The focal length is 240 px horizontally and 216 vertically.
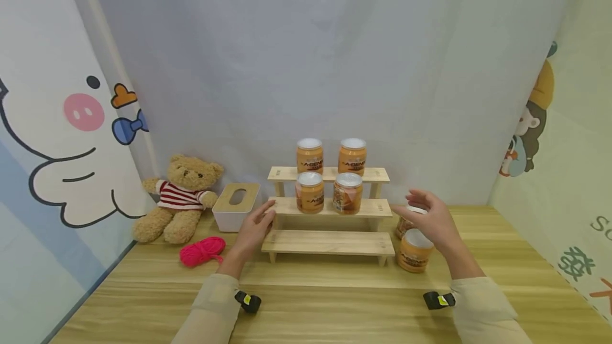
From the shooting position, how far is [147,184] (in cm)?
69.2

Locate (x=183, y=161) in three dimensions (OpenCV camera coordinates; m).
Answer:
(-0.354, -0.036, 0.682)

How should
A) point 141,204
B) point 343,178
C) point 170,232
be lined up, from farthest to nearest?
point 141,204 → point 170,232 → point 343,178

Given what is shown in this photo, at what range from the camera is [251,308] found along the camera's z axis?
0.464 metres

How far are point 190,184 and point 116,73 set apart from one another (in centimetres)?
34.5

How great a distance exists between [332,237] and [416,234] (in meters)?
0.182

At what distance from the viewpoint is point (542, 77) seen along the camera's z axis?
570 mm

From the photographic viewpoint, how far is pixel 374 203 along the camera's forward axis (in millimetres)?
598

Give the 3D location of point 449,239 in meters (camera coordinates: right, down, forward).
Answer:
(0.234, 0.124, 0.410)

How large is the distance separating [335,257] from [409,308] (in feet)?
0.590

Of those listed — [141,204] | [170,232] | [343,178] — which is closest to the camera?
[343,178]

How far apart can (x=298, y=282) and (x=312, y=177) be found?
0.822 ft

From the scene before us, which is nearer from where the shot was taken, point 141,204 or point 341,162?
point 341,162

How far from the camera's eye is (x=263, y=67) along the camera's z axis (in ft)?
1.955

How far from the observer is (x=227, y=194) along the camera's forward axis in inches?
26.64

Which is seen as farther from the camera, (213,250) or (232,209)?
(232,209)

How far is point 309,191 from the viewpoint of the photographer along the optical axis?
0.534m

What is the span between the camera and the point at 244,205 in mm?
648

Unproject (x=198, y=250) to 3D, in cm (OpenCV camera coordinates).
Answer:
(-25.6, 19.5, 55.6)

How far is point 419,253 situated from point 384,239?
79 mm

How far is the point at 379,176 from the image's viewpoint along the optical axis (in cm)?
59.8

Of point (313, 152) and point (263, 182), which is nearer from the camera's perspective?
point (313, 152)

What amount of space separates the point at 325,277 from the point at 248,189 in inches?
13.19
